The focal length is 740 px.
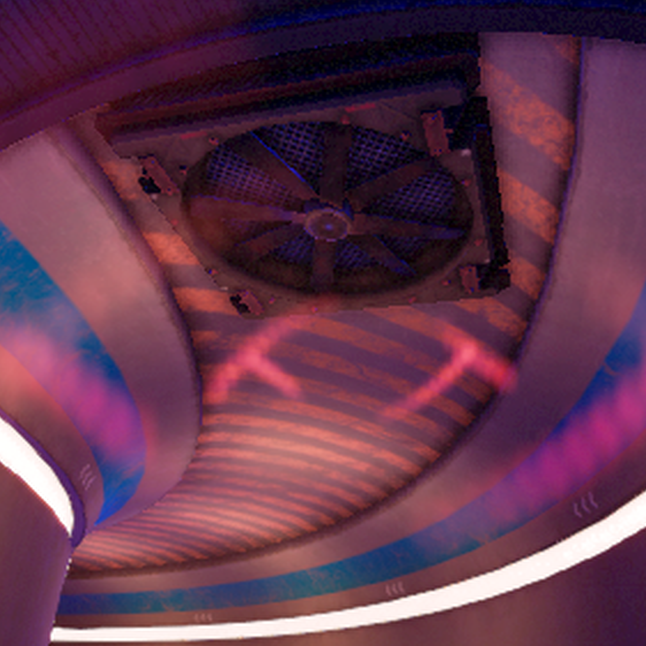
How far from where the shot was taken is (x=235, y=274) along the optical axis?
14708 mm

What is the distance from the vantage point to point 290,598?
37.9 meters

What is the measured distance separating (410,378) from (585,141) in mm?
10433

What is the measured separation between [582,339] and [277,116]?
319 inches

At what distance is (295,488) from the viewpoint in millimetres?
30005

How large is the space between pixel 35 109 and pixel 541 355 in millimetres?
11174

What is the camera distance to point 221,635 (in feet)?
139

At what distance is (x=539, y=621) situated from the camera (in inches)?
863

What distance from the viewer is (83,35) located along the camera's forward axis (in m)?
10.4

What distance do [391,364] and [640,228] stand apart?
9032 mm

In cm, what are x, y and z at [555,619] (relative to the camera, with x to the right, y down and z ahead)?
(694, 884, 2098)

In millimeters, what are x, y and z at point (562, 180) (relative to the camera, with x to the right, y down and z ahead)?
(4084, -2377, 12426)

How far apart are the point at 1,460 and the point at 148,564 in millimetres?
29661

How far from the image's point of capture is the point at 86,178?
498 inches

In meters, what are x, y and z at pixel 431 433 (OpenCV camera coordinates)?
(3.51, 3.58, 23.18)

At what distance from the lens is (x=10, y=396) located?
1504 cm

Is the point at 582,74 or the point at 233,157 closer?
the point at 582,74

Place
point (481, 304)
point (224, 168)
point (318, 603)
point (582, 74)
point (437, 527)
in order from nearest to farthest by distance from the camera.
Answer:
point (582, 74) → point (224, 168) → point (481, 304) → point (437, 527) → point (318, 603)

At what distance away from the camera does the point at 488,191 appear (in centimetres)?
1227

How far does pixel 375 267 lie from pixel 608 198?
4.98 meters

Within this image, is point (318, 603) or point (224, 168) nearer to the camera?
point (224, 168)

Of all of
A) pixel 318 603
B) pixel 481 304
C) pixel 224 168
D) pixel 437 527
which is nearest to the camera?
pixel 224 168

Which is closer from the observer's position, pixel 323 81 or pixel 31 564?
pixel 323 81
